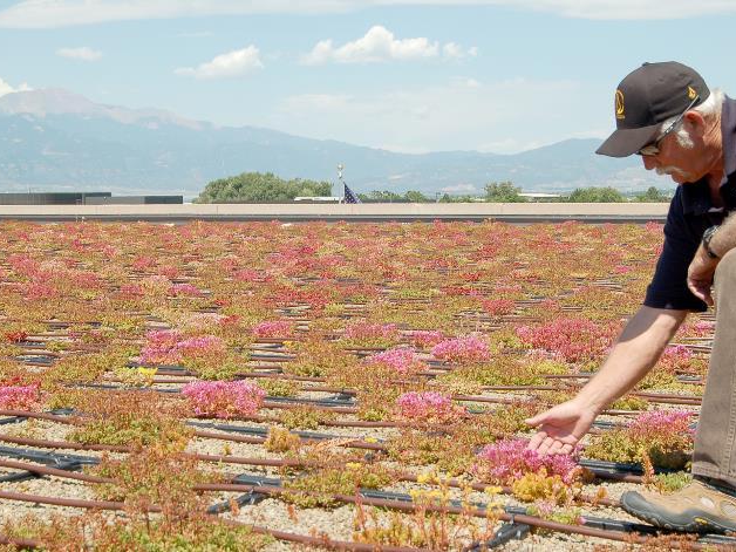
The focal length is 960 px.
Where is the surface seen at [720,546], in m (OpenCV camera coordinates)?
(1.86, 1.43, 5.07)

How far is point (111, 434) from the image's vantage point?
767 cm

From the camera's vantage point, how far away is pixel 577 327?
12.9m

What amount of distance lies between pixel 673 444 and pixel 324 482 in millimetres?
2689

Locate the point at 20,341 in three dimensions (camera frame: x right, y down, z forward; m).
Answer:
(-4.70, 0.89, 13.01)

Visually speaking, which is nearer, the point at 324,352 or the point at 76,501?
the point at 76,501

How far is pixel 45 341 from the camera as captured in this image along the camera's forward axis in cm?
1305

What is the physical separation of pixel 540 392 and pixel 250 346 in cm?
455

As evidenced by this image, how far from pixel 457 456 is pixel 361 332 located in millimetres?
6087

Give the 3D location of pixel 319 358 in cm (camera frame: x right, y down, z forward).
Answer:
(-58, 97, 1139)

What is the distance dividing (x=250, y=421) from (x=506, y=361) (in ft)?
11.9

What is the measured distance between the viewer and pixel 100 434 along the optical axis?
765cm

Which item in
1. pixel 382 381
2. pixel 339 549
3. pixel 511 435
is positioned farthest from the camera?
pixel 382 381

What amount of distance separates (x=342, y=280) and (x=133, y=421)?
43.5 feet

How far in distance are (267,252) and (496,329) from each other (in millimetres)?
15660

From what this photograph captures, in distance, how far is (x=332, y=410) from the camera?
8680 millimetres

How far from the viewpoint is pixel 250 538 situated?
5.32m

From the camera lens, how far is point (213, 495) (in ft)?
20.7

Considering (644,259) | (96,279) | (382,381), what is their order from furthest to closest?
(644,259), (96,279), (382,381)

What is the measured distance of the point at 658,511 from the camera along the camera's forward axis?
211 inches

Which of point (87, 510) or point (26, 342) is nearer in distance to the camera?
point (87, 510)

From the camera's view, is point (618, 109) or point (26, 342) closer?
point (618, 109)

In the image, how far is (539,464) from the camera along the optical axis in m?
6.36
